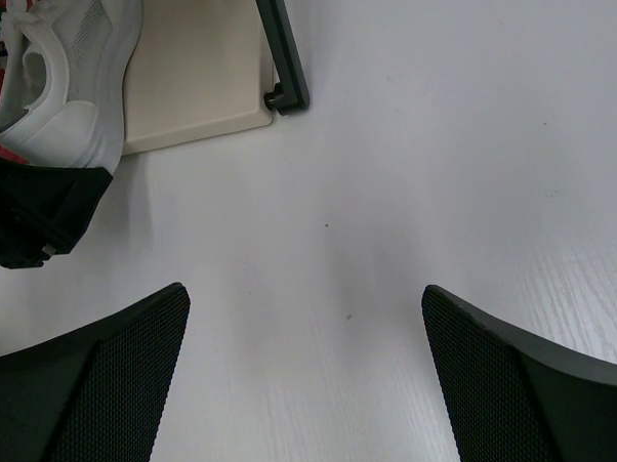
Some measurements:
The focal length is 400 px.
Operator: Suppose the white shoe is slid to the left in the camera's view while the gripper stays still. Relative to the gripper, is the white shoe moving toward it or away from it?
(A) toward it (B) away from it
Robot: B
Operator: To look directly at the white shoe, should a person sharing the camera's viewpoint turn right or left?
(A) right (B) left
Robot: B
